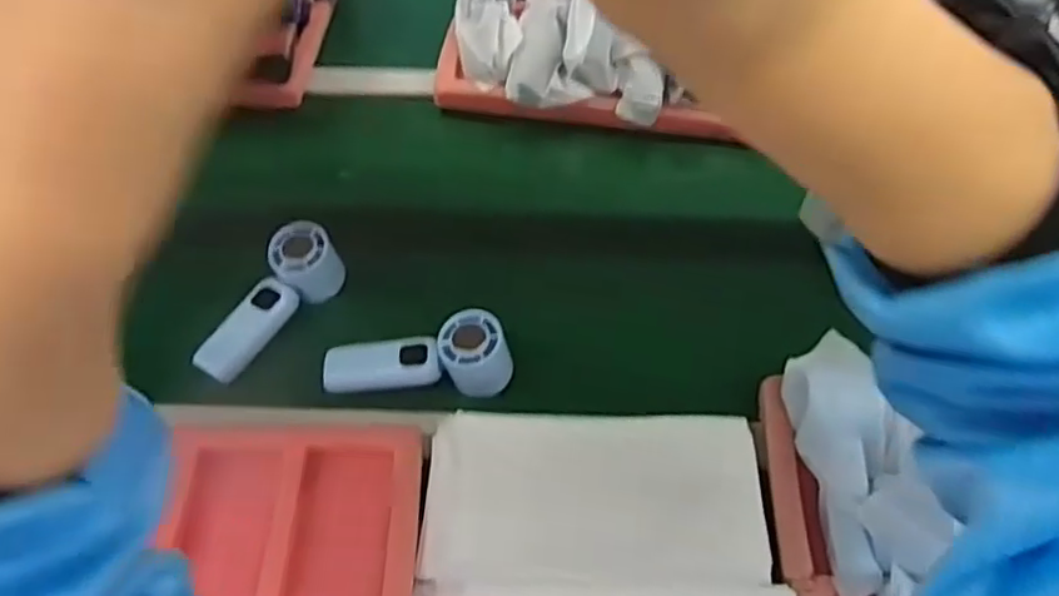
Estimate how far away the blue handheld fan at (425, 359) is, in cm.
62.7
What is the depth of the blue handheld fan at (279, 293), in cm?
66.5
